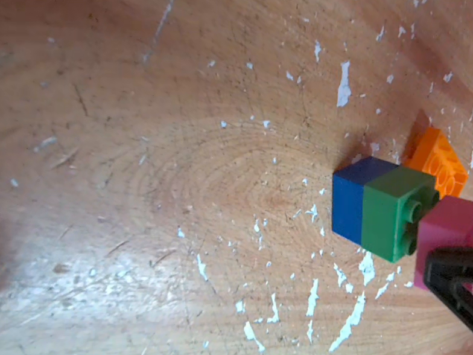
[request] The green brick at column 403, row 194 narrower than 1 cm? True or false?
[reply] false
[request] Which way must the orange brick at column 435, row 158 move to be centred horizontally in the photo, right or left?
[reply] left
